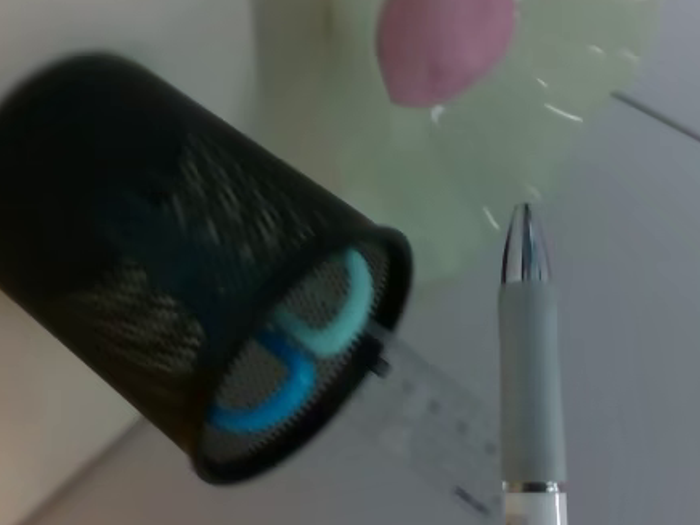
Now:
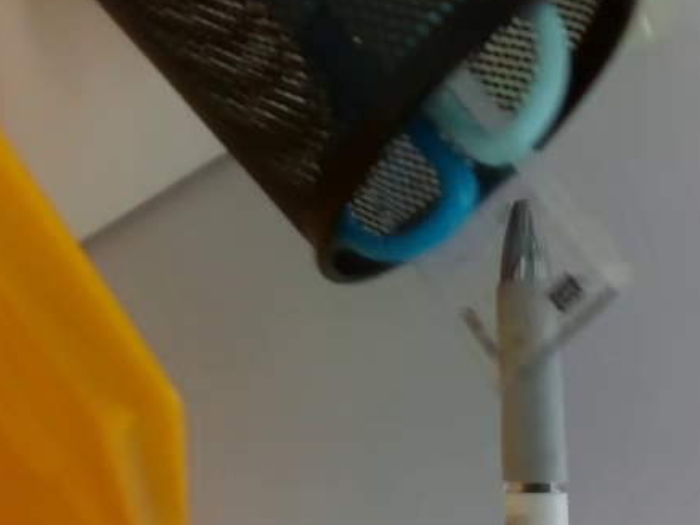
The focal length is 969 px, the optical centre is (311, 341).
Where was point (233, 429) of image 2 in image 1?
out of view
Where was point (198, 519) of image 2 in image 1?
out of view
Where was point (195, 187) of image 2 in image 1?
hidden
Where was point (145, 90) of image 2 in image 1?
hidden
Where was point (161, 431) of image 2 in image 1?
out of view
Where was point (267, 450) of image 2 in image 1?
out of view
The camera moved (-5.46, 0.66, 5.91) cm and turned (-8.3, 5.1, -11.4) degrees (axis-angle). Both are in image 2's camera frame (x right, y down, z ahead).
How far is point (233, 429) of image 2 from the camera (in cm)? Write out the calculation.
In image 1: out of view, so can't triangulate
Estimated depth ≈ 32.1 cm
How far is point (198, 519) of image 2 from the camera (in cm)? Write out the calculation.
In image 1: out of view, so can't triangulate
Estimated depth ≈ 31.0 cm
